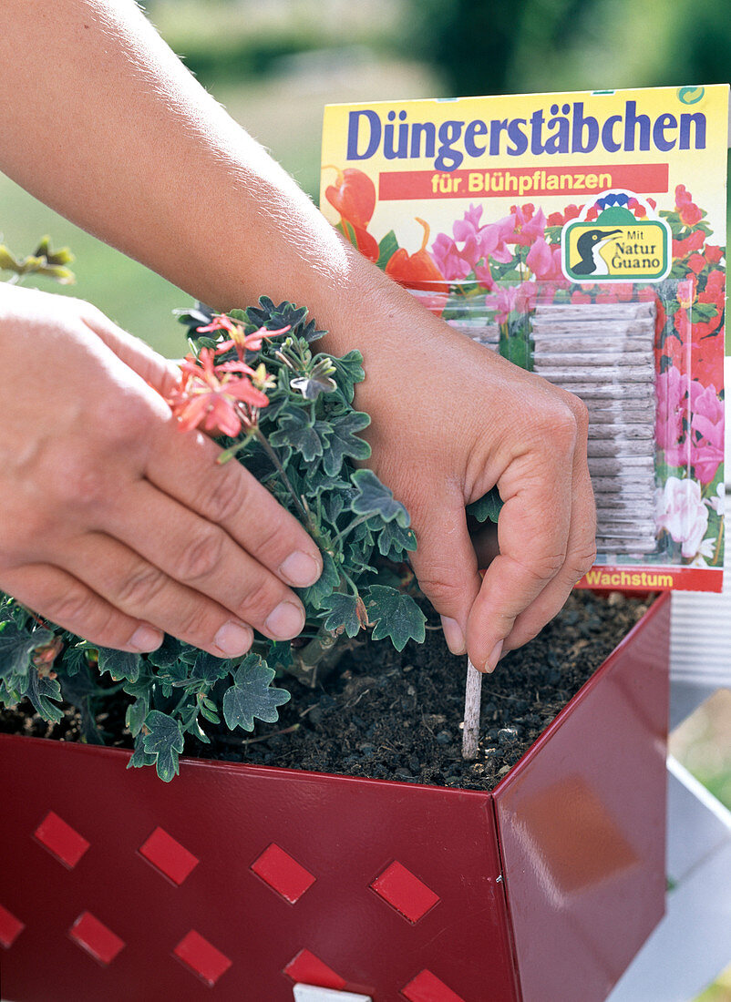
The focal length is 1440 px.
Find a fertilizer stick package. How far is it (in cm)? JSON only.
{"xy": [572, 281], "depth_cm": 54.3}
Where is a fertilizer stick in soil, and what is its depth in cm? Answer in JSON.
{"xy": [471, 711], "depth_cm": 50.6}
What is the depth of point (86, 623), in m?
0.440
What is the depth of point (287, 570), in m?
0.456
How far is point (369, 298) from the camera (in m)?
0.493
